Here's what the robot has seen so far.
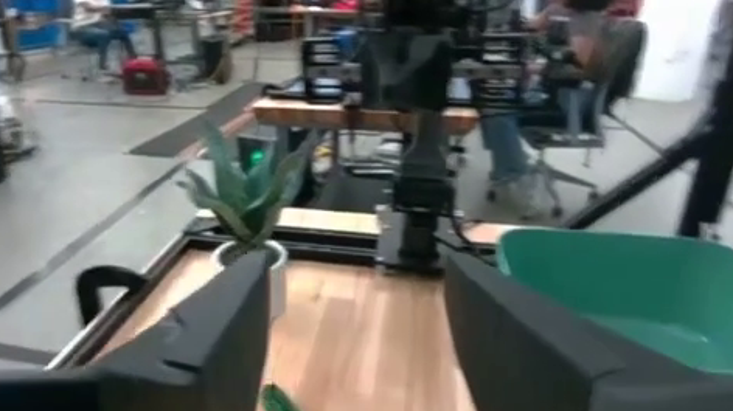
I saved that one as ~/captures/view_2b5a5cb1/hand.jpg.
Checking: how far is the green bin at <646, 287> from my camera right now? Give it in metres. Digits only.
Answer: 0.64
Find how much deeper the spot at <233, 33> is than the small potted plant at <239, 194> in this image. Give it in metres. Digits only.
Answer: 4.70
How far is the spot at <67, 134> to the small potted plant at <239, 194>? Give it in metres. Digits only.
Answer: 4.31
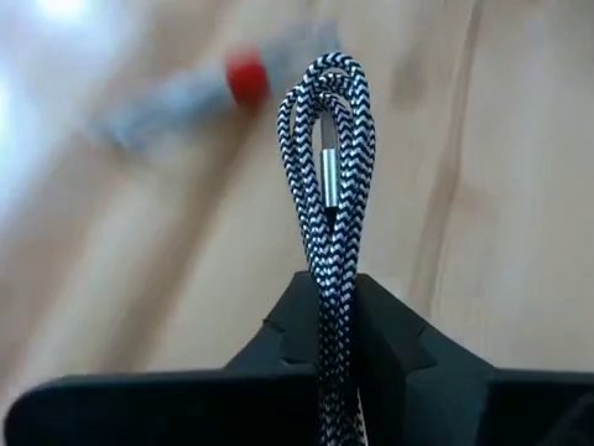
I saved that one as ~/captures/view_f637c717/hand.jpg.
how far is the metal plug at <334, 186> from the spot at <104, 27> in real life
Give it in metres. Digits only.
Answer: 0.22
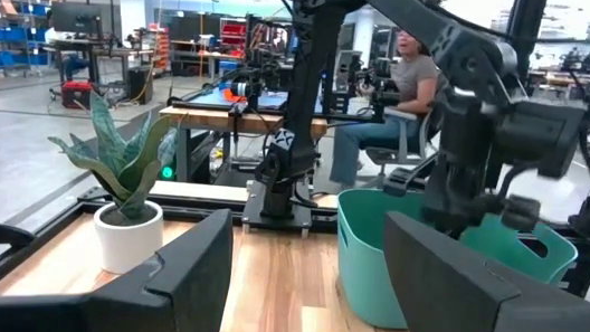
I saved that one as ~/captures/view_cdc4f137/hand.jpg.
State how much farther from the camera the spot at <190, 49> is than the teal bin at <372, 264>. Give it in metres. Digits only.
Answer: 4.70
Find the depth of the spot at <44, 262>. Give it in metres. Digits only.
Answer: 0.52
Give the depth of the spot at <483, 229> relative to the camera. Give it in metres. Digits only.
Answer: 0.56
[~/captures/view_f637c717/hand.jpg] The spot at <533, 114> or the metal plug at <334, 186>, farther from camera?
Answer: spot at <533, 114>
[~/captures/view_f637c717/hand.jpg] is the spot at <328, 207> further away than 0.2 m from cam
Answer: Nope.
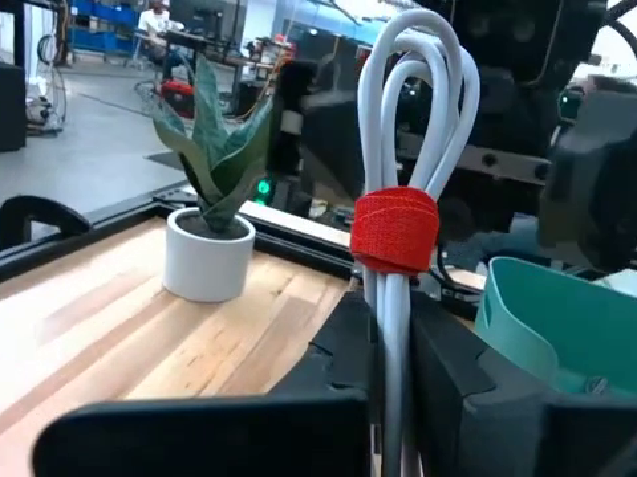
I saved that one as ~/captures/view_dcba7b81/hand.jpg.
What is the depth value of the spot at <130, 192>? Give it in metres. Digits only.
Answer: 2.93
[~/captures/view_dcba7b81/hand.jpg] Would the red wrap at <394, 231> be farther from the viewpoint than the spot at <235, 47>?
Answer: Nope.
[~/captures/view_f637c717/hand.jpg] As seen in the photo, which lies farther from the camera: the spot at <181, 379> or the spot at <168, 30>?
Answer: spot at <168, 30>
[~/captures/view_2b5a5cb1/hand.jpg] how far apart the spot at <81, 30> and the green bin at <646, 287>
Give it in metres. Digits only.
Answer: 6.14
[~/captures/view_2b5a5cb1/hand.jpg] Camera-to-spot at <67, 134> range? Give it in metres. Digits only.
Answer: 4.09
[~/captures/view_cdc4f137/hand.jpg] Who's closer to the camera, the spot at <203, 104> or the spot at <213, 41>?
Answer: spot at <203, 104>
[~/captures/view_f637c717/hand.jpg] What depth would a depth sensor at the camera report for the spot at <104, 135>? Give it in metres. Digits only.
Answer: 0.21
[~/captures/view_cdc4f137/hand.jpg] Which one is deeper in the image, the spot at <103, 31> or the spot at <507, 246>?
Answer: spot at <103, 31>
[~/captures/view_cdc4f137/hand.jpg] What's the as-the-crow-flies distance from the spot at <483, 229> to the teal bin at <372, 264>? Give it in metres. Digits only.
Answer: 0.24
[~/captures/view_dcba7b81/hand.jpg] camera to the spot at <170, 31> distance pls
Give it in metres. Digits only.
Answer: 5.24
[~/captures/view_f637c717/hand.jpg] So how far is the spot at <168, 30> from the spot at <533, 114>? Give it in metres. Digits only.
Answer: 0.22
